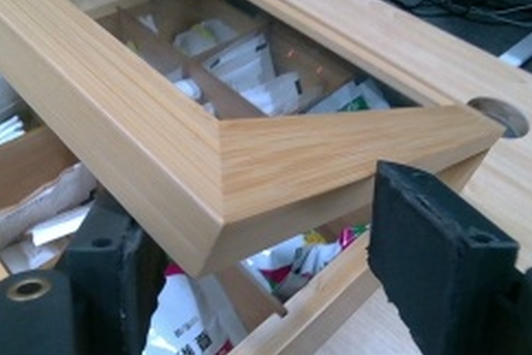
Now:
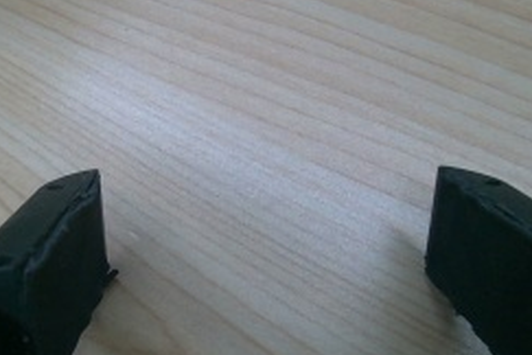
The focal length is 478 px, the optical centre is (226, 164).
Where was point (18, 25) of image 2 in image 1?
out of view
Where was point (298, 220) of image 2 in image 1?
out of view
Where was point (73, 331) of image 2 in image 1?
on the gripper
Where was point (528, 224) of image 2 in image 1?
on the gripper
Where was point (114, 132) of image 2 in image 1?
out of view
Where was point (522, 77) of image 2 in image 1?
out of view
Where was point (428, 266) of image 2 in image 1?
on the gripper
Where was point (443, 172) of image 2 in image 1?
on the gripper
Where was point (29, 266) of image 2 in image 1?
on the gripper
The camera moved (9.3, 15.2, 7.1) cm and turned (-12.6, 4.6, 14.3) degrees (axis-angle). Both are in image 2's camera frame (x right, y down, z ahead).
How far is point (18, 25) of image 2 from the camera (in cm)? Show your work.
Same point in image 1: out of view, so can't triangulate
Estimated depth ~ 14.0 cm
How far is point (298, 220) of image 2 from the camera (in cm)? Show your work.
Same point in image 1: out of view, so can't triangulate
Estimated depth ~ 10.8 cm
